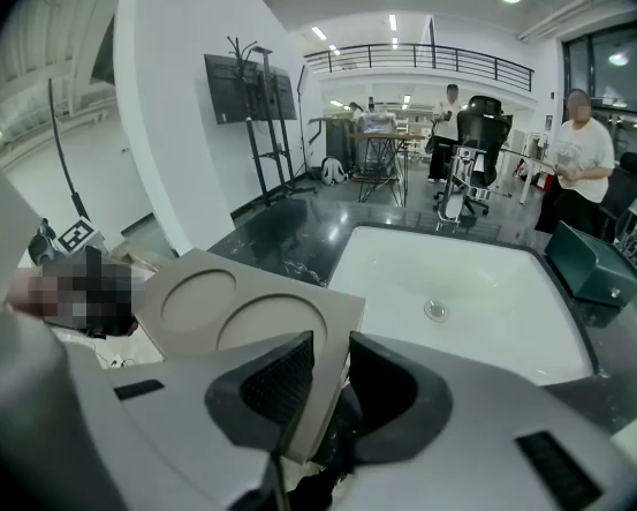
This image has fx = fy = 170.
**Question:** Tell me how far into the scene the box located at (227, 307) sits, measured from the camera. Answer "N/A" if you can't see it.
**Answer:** 14.0 cm

